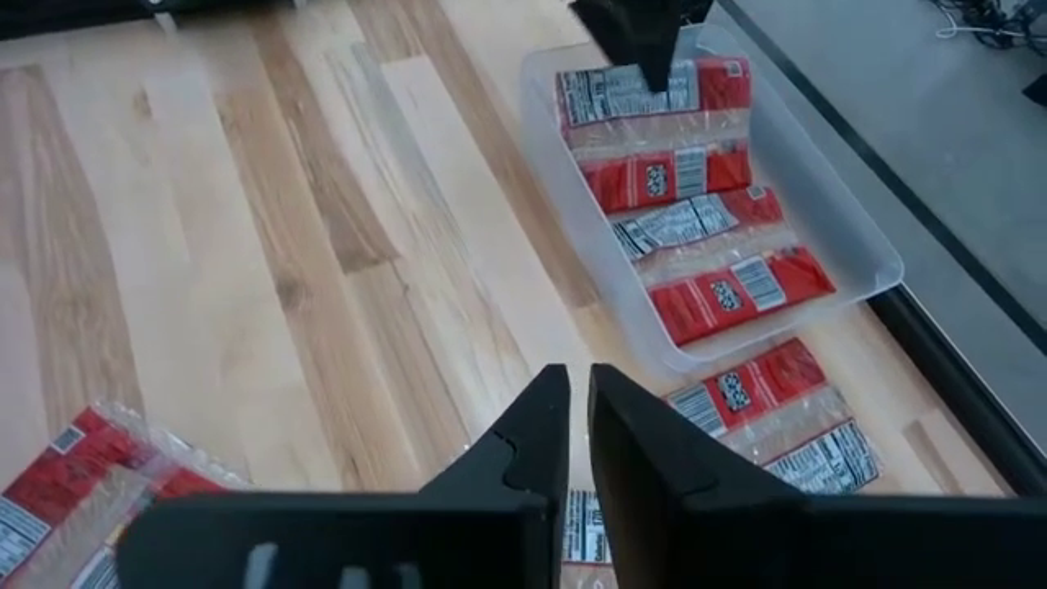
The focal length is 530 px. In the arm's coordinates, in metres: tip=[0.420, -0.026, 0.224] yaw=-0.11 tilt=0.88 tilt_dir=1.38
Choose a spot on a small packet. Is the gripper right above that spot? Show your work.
Small packet: pixel (736, 293)
Where the gripper would land: (503, 522)
Error right in the picture ≈ 0.154 m
Error up in the picture ≈ 0.145 m
Picture right, in the arm's axes = (cos(yaw), sin(yaw)) = (cos(-0.11), sin(-0.11)) = (0.994, -0.110)
Picture up, in the arm's axes = (-sin(yaw), cos(yaw)) = (0.110, 0.994)
Move = error right × picture right + error up × picture up = 0.154 × (0.994, -0.110) + 0.145 × (0.110, 0.994) = (0.169, 0.127) m
Goal = tip + move = (0.420, -0.026) + (0.169, 0.127) = (0.589, 0.101) m
Distance to move = √(0.169² + 0.127²) = 0.211 m
Lined up (within 0.02 m)? 0.211 ≥ 0.02, so no
